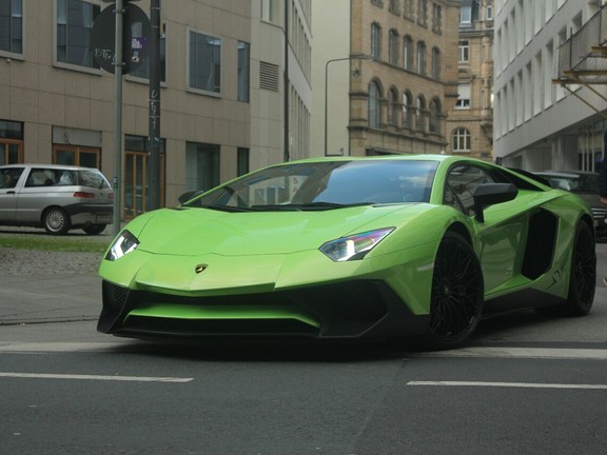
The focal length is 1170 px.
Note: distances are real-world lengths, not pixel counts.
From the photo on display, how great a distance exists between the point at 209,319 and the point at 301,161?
2.09 m

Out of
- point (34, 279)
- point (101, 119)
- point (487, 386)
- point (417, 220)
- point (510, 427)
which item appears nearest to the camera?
point (510, 427)

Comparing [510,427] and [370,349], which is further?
[370,349]

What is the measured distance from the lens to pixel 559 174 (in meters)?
27.1

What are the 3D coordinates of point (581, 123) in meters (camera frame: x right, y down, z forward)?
(9.80, -3.66, 41.23)

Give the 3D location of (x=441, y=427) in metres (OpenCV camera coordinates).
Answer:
(0.53, 0.77, 4.53)

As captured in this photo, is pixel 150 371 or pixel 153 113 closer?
pixel 150 371

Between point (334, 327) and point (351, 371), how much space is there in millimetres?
311

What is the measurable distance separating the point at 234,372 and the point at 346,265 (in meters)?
0.82

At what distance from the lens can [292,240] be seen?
253 inches

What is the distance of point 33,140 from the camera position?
112ft

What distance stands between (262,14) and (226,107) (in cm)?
547

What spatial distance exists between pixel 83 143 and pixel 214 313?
30.9 m

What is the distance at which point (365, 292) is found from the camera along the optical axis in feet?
20.3

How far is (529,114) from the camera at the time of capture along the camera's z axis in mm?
52765

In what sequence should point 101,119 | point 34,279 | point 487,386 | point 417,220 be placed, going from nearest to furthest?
point 487,386, point 417,220, point 34,279, point 101,119

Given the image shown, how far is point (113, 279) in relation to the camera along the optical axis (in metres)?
6.63

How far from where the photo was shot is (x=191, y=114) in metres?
41.6

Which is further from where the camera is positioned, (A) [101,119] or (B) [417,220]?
(A) [101,119]

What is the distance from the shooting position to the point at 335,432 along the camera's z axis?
4.43 m

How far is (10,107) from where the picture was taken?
3309 cm

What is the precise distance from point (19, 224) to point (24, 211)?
397mm

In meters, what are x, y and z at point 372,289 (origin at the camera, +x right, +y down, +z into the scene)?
(0.37, 0.33, 6.19)
